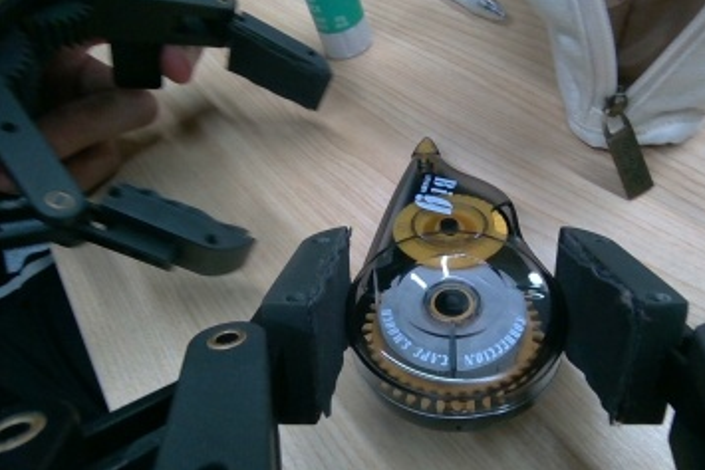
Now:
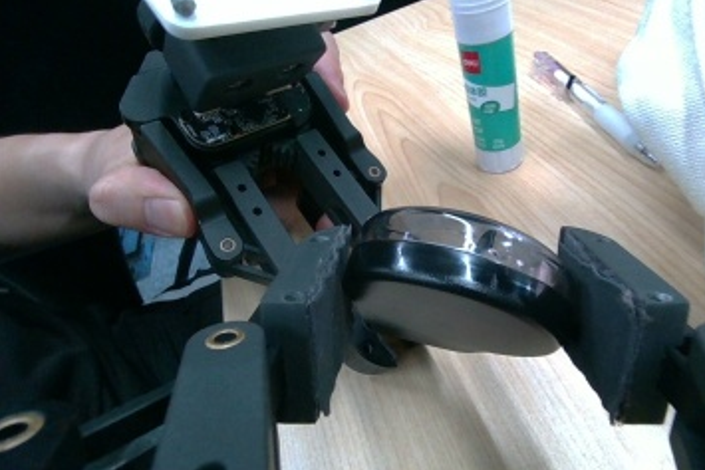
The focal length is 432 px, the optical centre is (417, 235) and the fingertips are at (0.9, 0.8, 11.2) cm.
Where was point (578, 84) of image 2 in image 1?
out of view
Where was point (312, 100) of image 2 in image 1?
out of view
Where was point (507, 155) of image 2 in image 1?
[354, 36]
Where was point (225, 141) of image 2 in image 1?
out of view
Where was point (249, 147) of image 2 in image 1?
[5, 32]
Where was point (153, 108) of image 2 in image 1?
out of view
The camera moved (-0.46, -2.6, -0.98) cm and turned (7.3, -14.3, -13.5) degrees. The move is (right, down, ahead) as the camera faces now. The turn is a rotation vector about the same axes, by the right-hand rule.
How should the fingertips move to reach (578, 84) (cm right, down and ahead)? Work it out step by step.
Same point in image 1: out of view, so can't triangulate
Depth: about 26.2 cm
Right of the camera = (x - centre x) * depth / focal length = (578 - 417) * 26.2 / 432 = 9.8 cm
Down from the camera = (y - centre y) * depth / focal length = (84 - 235) * 26.2 / 432 = -9.2 cm
From the fingertips = (right, down, depth) - fingertips = (9.8, -9.2, 26.2) - (0.9, 0.8, 11.2) = (8.9, -10.0, 15.0) cm
Between the fingers? no
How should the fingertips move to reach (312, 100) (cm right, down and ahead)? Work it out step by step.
Same point in image 1: out of view, so can't triangulate
Depth: about 17.3 cm
Right of the camera = (x - centre x) * depth / focal length = (312 - 417) * 17.3 / 432 = -4.2 cm
Down from the camera = (y - centre y) * depth / focal length = (100 - 235) * 17.3 / 432 = -5.4 cm
From the fingertips = (right, down, depth) - fingertips = (-4.2, -5.4, 17.3) - (0.9, 0.8, 11.2) = (-5.1, -6.2, 6.1) cm
Between the fingers? no
